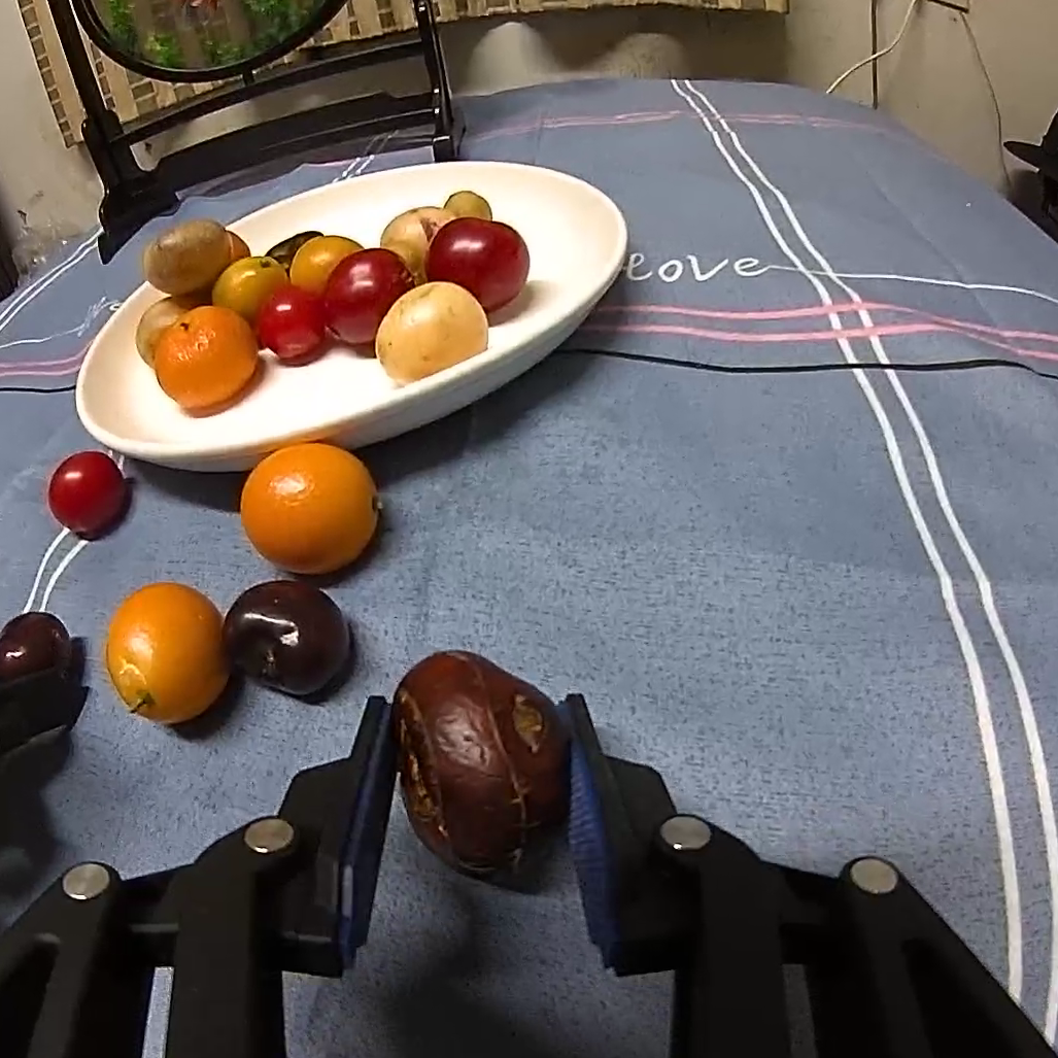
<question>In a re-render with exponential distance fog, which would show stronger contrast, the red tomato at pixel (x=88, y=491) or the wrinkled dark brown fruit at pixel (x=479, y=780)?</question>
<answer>The wrinkled dark brown fruit.</answer>
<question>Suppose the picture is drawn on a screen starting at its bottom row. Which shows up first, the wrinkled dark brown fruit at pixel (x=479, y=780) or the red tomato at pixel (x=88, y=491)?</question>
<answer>The wrinkled dark brown fruit.</answer>
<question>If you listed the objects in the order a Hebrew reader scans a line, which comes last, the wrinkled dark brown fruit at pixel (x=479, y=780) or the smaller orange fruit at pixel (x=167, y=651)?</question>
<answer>The smaller orange fruit.</answer>
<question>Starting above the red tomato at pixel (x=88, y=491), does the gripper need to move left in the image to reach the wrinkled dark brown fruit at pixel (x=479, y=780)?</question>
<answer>No.</answer>
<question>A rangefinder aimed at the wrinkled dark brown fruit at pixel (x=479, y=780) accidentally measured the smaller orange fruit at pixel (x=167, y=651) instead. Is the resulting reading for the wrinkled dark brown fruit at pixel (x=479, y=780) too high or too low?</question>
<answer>Too high.</answer>
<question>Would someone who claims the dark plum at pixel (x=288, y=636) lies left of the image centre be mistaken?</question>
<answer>No.</answer>
